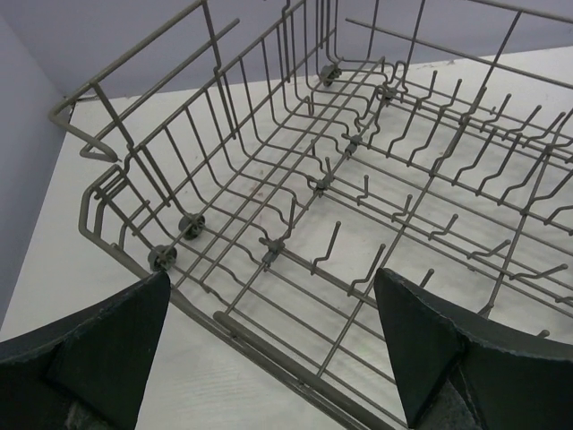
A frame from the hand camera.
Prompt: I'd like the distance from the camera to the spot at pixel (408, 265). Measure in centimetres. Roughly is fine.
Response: Roughly 39cm from the viewpoint.

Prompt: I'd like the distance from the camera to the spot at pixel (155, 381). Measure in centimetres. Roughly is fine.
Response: Roughly 35cm from the viewpoint.

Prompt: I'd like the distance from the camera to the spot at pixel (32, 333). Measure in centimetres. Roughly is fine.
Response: Roughly 9cm from the viewpoint.

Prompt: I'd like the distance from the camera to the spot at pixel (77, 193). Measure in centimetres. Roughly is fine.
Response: Roughly 48cm from the viewpoint.

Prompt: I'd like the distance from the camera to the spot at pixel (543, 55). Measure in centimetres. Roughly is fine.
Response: Roughly 57cm from the viewpoint.

